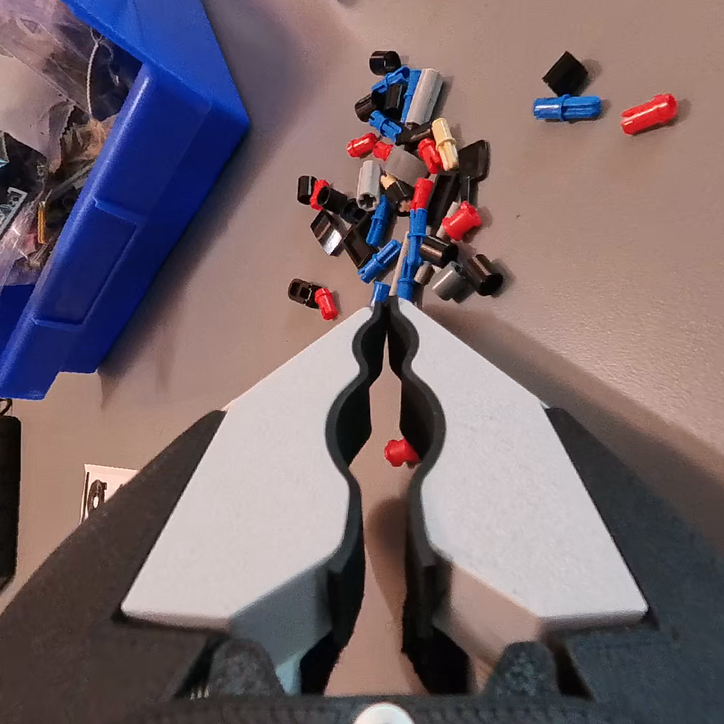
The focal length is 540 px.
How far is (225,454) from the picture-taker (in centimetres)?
8.7

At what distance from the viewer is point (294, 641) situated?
71mm

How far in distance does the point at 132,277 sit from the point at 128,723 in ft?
0.854

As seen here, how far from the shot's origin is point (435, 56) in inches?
6.67

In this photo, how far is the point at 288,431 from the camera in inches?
3.59

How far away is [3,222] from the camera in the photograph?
0.844ft

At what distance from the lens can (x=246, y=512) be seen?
0.252 feet

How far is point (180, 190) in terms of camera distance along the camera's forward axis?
254 mm

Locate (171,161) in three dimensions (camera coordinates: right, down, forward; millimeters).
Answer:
(-80, -84, 234)

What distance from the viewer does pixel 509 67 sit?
0.481 ft

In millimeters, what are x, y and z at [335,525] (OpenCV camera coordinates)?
(-3, 22, 75)

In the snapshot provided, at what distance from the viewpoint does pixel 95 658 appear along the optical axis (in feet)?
0.200

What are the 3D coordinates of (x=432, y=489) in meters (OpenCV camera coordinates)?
(0.011, 0.019, 0.079)
